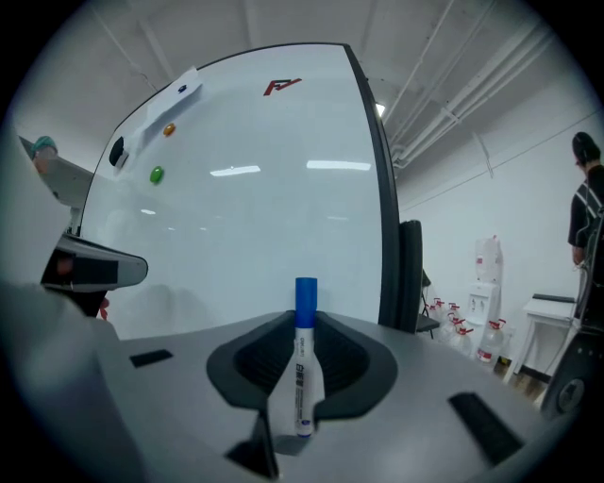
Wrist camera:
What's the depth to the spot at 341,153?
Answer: 0.149 m
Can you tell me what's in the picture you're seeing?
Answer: A marker stands upright in your gripper in front of a large whiteboard, with water jugs and a person in black off to the right of the room.
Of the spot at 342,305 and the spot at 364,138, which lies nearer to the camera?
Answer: the spot at 342,305
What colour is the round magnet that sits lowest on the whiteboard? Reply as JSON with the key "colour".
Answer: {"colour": "green"}
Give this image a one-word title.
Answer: Whiteboard
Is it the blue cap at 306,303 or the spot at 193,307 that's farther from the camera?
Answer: the spot at 193,307
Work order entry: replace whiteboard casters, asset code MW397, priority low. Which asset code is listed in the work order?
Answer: The asset code listed is MW397.
